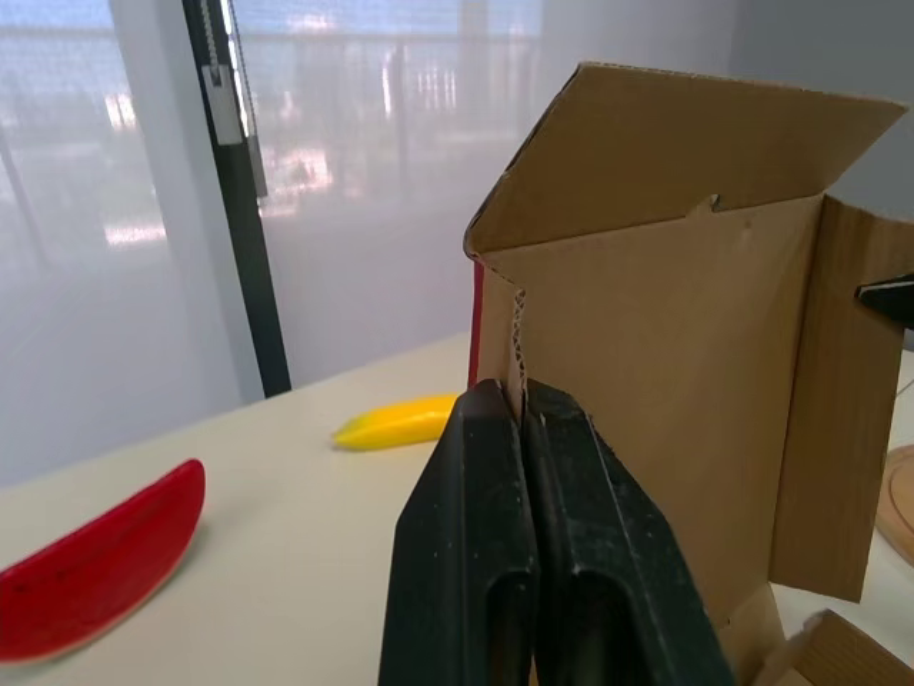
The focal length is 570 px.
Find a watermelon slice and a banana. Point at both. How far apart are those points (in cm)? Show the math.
Watermelon slice: at (80, 585), depth ≈ 28.8 cm
Banana: at (417, 420), depth ≈ 46.2 cm
Difference across the image ≈ 17.3 cm
Depth difference = 46.2 − 28.8 = 17.4 cm
Distance = √(difference across the image² + depth difference²) = √(17.3² + 17.4²) = 24.5 cm
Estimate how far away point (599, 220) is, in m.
0.121
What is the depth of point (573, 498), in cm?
6.4
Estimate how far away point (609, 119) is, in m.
0.088
